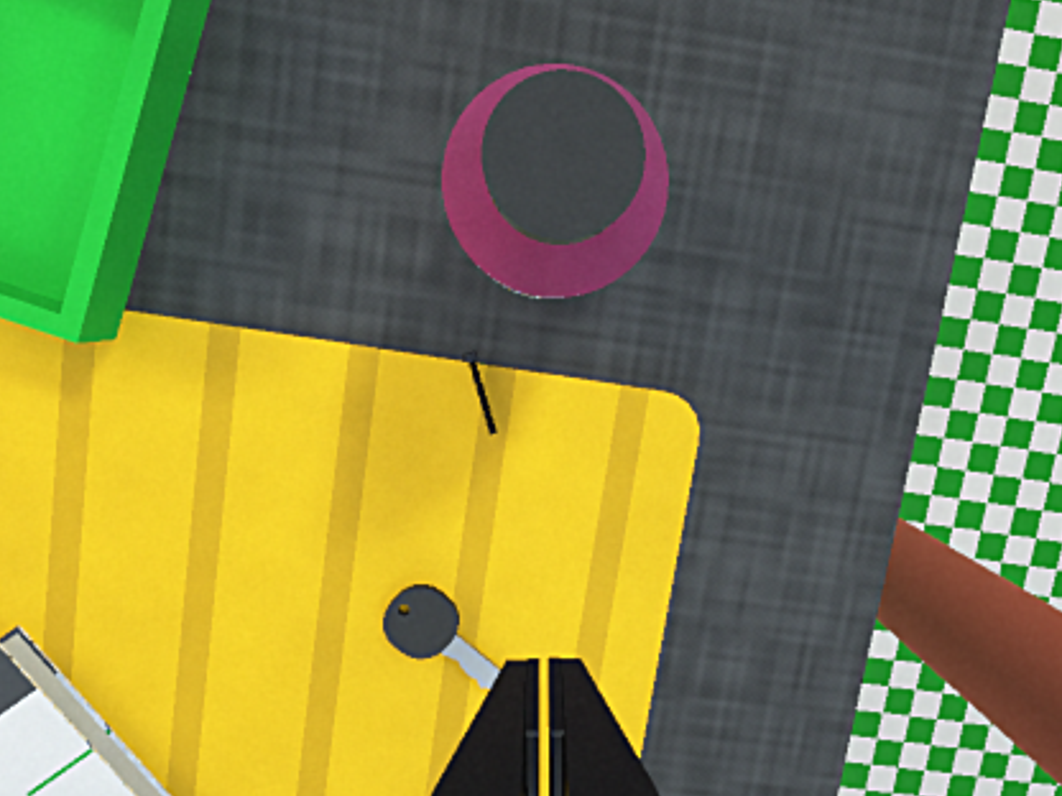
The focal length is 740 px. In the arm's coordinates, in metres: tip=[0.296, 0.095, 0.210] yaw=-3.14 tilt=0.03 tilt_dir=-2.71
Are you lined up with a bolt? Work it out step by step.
Bolt: at (478, 383)
Going straight down, the gripper lands at: (531, 461)
Gap right in the picture ~ -0.016 m
Gap up in the picture ~ 0.026 m
Picture right, in the arm's axes = (cos(yaw), sin(yaw)) = (cos(-3.14), sin(-3.14)) = (-1.000, -0.002)
Picture up, in the arm's axes = (-sin(yaw), cos(yaw)) = (0.002, -1.000)
Move = gap right * picture right + gap up * picture up = -0.016 * (-1.000, -0.002) + 0.026 * (0.002, -1.000) = (0.016, -0.026) m
New position = tip + move = (0.296, 0.095) + (0.016, -0.026) = (0.312, 0.069) m
Distance to move = sqrt(0.016**2 + (-0.026)**2) = 0.031 m
Lined up (within 0.02 m)? 0.031 >= 0.02, so no
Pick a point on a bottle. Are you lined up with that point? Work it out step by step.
Bottle: at (555, 179)
Going straight down, the gripper lands at: (531, 461)
Gap right in the picture ~ 0.004 m
Gap up in the picture ~ 0.074 m
Picture right, in the arm's axes = (cos(yaw), sin(yaw)) = (cos(-3.14), sin(-3.14)) = (-1.000, -0.002)
Picture up, in the arm's axes = (-sin(yaw), cos(yaw)) = (0.002, -1.000)
Move = gap right * picture right + gap up * picture up = 0.004 * (-1.000, -0.002) + 0.074 * (0.002, -1.000) = (-0.004, -0.074) m
New position = tip + move = (0.296, 0.095) + (-0.004, -0.074) = (0.292, 0.021) m
Distance to move = sqrt((-0.004)**2 + (-0.074)**2) = 0.074 m
Lined up (within 0.02 m)? 0.074 >= 0.02, so no
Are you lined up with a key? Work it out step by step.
Key: at (435, 631)
Going straight down, the gripper lands at: (531, 461)
Gap right in the picture ~ -0.032 m
Gap up in the picture ~ -0.058 m
Picture right, in the arm's axes = (cos(yaw), sin(yaw)) = (cos(-3.14), sin(-3.14)) = (-1.000, -0.002)
Picture up, in the arm's axes = (-sin(yaw), cos(yaw)) = (0.002, -1.000)
Move = gap right * picture right + gap up * picture up = -0.032 * (-1.000, -0.002) + (-0.058) * (0.002, -1.000) = (0.032, 0.058) m
New position = tip + move = (0.296, 0.095) + (0.032, 0.058) = (0.328, 0.153) m
Distance to move = sqrt(0.032**2 + 0.058**2) = 0.066 m
Lined up (within 0.02 m)? 0.066 >= 0.02, so no
